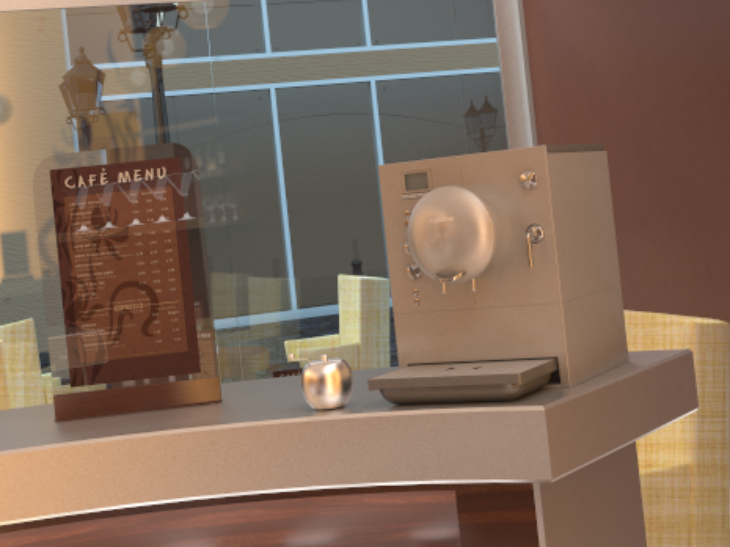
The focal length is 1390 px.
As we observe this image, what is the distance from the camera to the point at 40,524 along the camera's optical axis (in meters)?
2.03

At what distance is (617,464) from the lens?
7.07 ft

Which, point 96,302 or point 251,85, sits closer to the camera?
point 96,302

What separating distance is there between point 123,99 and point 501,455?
209 inches

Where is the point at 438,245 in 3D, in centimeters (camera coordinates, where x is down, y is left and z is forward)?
(-4, -10, 194)

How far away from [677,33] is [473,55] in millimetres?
1824

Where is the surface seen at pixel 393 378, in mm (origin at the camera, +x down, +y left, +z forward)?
(144, -40, 1948)

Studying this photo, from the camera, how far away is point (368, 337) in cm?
720

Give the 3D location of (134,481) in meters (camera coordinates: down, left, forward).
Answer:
(0.29, 0.32, 1.98)

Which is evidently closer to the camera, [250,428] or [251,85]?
[250,428]

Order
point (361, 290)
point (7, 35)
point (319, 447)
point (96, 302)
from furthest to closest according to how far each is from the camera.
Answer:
1. point (361, 290)
2. point (7, 35)
3. point (96, 302)
4. point (319, 447)

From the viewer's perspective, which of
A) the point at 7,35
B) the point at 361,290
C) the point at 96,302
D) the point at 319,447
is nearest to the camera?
the point at 319,447

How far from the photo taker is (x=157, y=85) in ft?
22.6

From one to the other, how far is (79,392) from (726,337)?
1853 mm

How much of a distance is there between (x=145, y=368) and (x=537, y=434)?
71 centimetres

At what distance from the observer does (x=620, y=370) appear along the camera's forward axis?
207 centimetres

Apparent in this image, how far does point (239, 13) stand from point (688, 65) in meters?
2.46

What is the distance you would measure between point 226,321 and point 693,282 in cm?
240

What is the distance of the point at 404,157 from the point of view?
723 centimetres

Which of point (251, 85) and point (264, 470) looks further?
point (251, 85)

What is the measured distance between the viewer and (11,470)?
6.45 feet

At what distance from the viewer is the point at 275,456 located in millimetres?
1963

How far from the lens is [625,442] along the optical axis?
2.00 metres
